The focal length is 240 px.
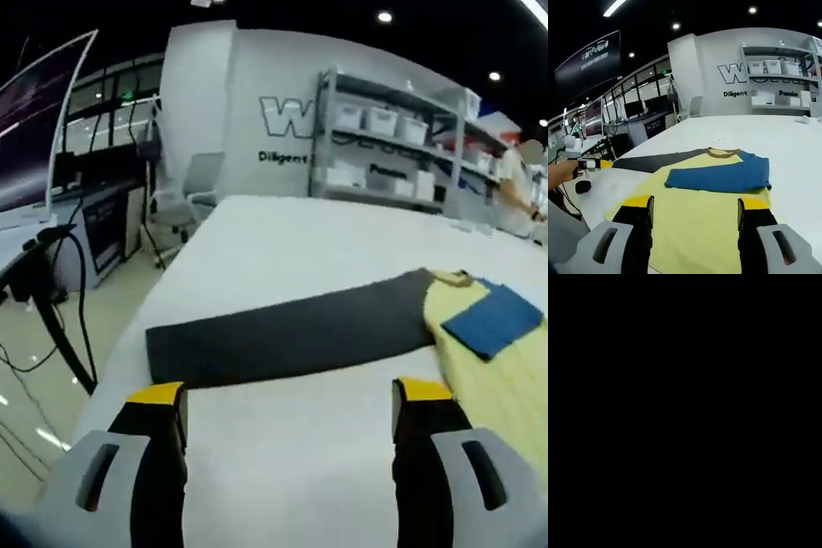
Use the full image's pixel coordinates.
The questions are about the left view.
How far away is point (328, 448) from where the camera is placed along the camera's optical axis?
0.139 meters

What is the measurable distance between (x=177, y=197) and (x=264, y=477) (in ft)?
7.947

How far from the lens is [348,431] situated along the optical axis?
15.1cm

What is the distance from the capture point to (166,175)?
6.799ft

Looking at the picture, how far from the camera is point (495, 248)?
2.147 ft

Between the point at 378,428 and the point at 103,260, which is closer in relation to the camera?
the point at 378,428

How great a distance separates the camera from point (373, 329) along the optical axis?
0.260 meters

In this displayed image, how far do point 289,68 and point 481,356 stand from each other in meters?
2.887

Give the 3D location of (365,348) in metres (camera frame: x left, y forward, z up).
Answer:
(-0.095, 0.233, -0.079)

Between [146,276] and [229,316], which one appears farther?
[146,276]

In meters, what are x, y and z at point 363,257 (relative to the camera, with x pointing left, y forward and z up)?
(-0.176, 0.455, 0.033)

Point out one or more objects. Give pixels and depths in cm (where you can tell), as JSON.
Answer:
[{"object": "standing person", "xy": [521, 189]}, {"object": "blue sleeve", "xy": [493, 320], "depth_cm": 25.4}, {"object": "stand", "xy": [47, 297]}, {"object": "dark grey sleeve", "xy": [287, 337], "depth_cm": 24.8}, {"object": "white table", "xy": [264, 244], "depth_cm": 48.6}]

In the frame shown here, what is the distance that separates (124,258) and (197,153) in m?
1.193

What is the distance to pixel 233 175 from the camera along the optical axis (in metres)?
2.468

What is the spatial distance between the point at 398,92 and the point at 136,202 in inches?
108.23

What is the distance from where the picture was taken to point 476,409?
0.141m

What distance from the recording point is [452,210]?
172.3 cm

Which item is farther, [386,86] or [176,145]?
[176,145]
